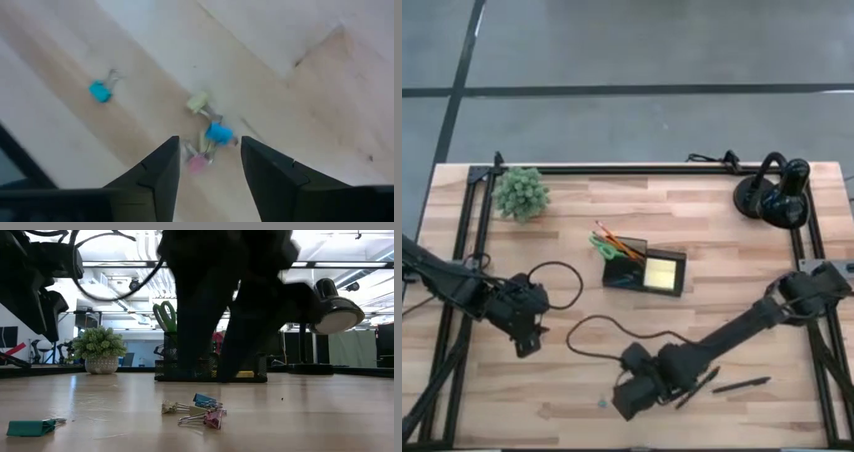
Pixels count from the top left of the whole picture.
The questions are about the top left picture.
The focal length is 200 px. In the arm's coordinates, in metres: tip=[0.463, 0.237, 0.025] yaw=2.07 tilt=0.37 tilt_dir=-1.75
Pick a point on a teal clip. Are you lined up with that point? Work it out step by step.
Teal clip: pixel (98, 91)
Where the gripper would land: (220, 137)
Offset right in the picture ≈ -0.090 m
Offset up in the picture ≈ 0.027 m
Picture right, in the arm's axes = (cos(yaw), sin(yaw)) = (cos(2.07), sin(2.07)) = (-0.479, 0.878)
Picture up, in the arm's axes = (-sin(yaw), cos(yaw)) = (-0.878, -0.479)
Move = offset right × picture right + offset up × picture up = -0.090 × (-0.479, 0.878) + 0.027 × (-0.878, -0.479) = (0.019, -0.092) m
Target = tip + move = (0.463, 0.237) + (0.019, -0.092) = (0.482, 0.145) m
Length of the move = √(0.019² + (-0.092)²) = 0.094 m
Lined up (within 0.02 m)? 0.094 ≥ 0.02, so no
